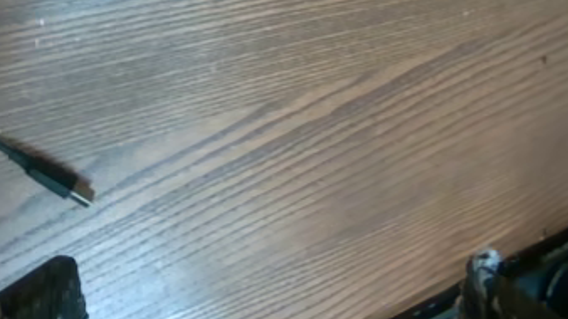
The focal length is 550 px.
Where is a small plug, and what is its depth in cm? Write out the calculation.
Position in the image: (47, 172)
Opposite edges: (27, 160), (92, 199)
Apparent size = sqrt((92 - 27)^2 + (199 - 160)^2) = 76 px
True size ≈ 4.0 cm
Depth = focal length * true size / apparent size = 550 * 4.0 / 76 = 28.9 cm
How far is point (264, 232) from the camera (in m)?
0.369
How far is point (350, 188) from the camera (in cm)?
39.1
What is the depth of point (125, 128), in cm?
31.5
